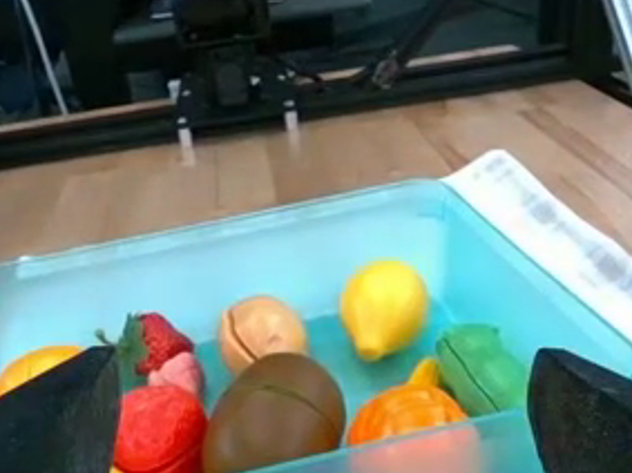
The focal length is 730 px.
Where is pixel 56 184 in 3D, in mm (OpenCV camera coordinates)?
(-244, -49, 665)

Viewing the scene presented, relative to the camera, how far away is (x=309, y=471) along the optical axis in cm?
21.7

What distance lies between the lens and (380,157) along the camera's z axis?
629 mm

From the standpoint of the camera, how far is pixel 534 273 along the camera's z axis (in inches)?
11.94

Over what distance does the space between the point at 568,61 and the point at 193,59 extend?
383 millimetres

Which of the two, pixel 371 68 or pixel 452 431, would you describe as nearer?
pixel 452 431

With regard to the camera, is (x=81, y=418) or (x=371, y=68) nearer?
(x=81, y=418)

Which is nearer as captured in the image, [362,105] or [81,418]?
[81,418]

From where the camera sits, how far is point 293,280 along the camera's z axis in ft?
1.31

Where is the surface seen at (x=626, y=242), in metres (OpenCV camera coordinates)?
(0.189, 0.004, 0.456)

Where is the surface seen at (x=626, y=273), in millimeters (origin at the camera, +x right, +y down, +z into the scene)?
(167, 20, 404)

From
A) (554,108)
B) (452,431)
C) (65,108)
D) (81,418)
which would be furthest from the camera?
(65,108)

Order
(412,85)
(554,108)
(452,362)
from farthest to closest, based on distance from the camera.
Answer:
(412,85) > (554,108) > (452,362)

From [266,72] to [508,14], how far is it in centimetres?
28.3

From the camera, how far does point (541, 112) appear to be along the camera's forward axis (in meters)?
0.69

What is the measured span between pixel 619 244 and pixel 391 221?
0.506 ft

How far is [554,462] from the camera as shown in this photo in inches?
3.90

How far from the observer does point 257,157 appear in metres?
0.67

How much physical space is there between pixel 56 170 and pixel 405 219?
43.2 centimetres

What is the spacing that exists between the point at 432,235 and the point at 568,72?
0.45 meters

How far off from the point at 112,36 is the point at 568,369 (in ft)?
3.30

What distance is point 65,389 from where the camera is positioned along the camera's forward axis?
0.09 metres

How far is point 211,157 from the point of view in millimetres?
680
